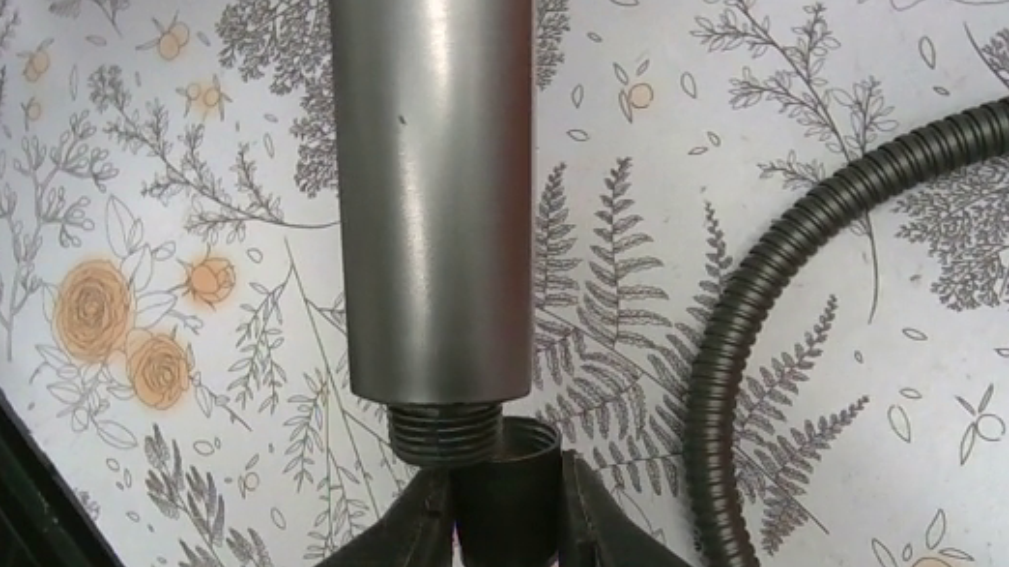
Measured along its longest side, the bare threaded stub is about 1.8 centimetres.
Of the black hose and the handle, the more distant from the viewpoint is the black hose.
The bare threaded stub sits 12.4 centimetres from the camera.
